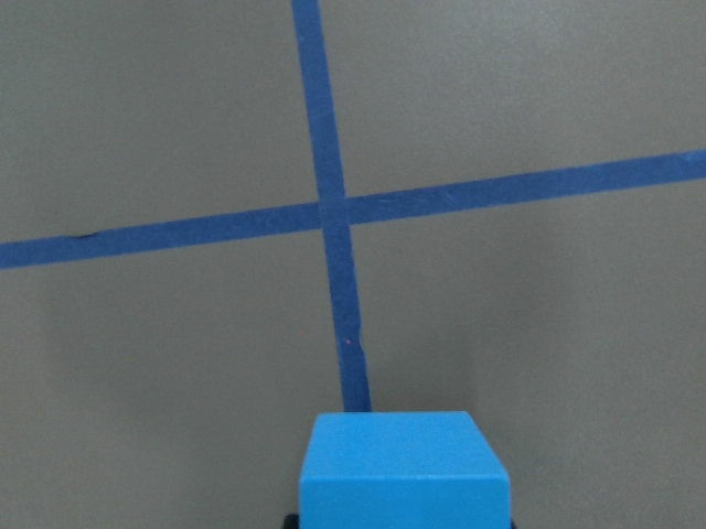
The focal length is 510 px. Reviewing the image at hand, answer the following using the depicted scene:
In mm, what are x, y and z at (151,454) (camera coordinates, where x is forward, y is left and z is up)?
(188, 75, -71)

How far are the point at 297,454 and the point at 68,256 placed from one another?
11.3cm

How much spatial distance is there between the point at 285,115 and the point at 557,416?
5.68 inches

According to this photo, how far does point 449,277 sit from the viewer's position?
18.0cm

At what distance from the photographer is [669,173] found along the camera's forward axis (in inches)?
6.89

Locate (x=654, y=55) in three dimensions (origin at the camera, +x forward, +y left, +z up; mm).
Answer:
(176, -105, 72)

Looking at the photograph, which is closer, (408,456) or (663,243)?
(408,456)

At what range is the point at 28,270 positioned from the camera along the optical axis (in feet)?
0.634

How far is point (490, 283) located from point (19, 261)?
17.6 centimetres

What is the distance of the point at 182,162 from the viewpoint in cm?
18.9

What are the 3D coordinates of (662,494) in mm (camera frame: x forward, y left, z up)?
(173, -106, -79)

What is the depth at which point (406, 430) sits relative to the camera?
14.1 centimetres

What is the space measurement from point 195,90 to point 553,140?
0.131 metres

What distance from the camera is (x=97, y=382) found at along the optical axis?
19.0cm

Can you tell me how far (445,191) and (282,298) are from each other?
7.0 centimetres

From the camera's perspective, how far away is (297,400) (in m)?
0.184

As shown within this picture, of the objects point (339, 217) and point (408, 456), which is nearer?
point (408, 456)

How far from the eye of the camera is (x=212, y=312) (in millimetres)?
187

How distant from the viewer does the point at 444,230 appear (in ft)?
0.594

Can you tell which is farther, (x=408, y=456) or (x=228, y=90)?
(x=228, y=90)

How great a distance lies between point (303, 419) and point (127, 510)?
0.247 feet
